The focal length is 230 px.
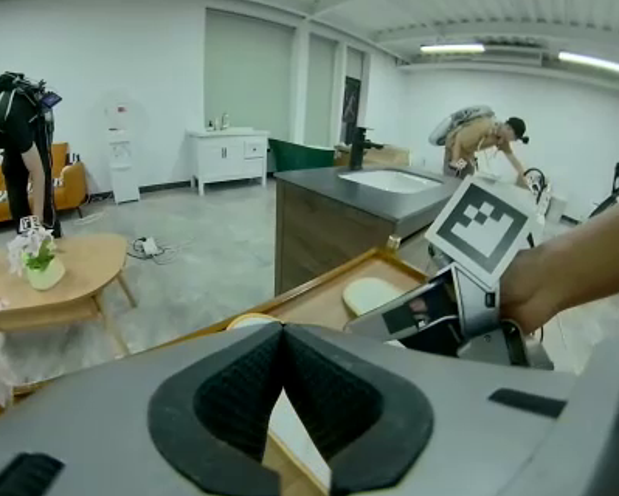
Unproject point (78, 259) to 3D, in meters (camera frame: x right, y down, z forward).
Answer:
(-0.848, 0.077, 0.639)

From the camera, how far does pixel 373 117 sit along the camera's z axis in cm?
445.6

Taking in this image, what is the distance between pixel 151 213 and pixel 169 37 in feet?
7.05

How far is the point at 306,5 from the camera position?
238.4 centimetres

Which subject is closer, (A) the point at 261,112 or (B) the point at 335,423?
(B) the point at 335,423

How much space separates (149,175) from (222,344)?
3.21 m

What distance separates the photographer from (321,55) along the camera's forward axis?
3.25m

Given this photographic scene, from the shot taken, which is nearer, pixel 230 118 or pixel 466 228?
pixel 466 228

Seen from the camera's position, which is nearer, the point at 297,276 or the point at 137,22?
the point at 297,276

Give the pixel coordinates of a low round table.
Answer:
[47,293]

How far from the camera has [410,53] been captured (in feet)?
12.99

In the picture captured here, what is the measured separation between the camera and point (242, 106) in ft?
9.43

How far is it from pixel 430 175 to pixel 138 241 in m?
1.93

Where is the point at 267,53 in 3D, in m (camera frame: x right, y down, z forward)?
(-0.548, -2.841, 2.698)

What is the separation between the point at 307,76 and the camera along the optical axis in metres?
3.31

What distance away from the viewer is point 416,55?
13.008ft

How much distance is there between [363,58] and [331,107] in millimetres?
1400

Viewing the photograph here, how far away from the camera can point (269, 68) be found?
2.84 meters
